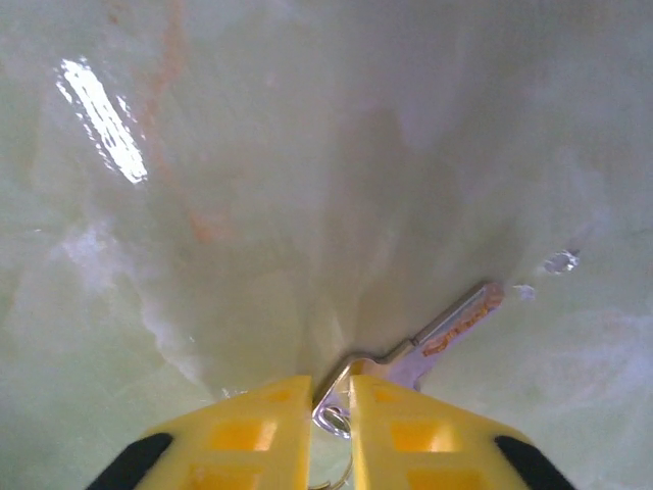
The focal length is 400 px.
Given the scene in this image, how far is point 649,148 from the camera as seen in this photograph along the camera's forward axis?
3.10 inches

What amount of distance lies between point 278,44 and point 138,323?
0.197 ft

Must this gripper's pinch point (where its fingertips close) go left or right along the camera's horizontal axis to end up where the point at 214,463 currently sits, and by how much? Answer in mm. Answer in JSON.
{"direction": "left", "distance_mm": 17}

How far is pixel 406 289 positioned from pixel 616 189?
4.8 centimetres

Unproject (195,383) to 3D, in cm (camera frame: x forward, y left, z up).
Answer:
(9.0, 3.0, -3.1)

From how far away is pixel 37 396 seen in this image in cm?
8.7

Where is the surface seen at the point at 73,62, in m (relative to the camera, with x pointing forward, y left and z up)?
(0.061, 0.039, 0.028)

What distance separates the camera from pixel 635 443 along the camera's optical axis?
11.9cm

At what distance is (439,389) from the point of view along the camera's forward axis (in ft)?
0.328

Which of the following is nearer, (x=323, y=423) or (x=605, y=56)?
(x=605, y=56)

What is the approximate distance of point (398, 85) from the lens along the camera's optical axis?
68 millimetres

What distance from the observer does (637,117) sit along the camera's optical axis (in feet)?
0.248

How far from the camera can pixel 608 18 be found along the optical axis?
6.8 cm

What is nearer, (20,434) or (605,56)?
(605,56)

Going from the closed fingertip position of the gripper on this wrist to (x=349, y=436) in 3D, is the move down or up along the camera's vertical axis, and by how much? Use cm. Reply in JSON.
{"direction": "down", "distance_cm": 2.0}

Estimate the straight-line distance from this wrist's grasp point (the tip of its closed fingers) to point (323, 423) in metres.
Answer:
0.016

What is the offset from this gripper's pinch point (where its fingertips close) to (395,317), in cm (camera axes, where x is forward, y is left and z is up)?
(-0.6, -1.4, 1.4)

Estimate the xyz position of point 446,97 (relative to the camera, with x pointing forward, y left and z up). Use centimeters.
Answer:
(7.0, -2.1, 2.6)

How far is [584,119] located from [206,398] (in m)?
0.098

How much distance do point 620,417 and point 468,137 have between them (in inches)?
3.84

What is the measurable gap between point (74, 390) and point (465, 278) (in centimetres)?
8.9

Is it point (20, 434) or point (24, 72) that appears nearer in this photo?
point (24, 72)

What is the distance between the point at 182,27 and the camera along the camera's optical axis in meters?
0.061

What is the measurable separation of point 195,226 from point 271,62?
1.26 inches

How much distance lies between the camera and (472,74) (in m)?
0.069
